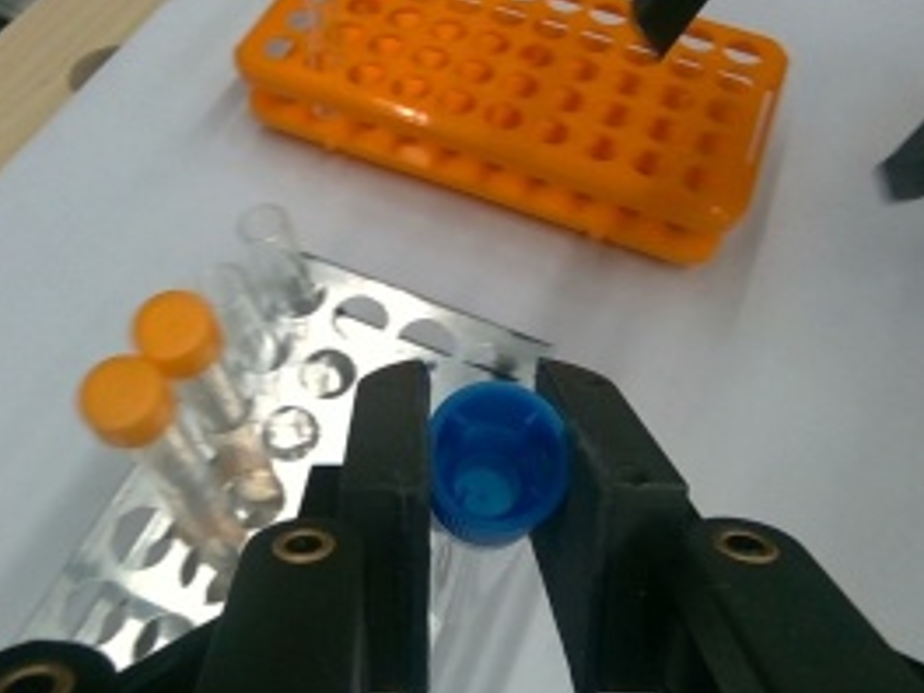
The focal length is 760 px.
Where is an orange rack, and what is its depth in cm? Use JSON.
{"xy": [526, 89], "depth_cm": 35.4}
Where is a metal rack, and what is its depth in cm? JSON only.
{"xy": [148, 575], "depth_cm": 21.2}
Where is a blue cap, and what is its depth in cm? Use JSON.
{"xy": [502, 463], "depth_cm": 9.4}
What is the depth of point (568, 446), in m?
0.089
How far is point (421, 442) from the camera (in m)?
0.085
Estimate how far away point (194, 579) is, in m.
0.212
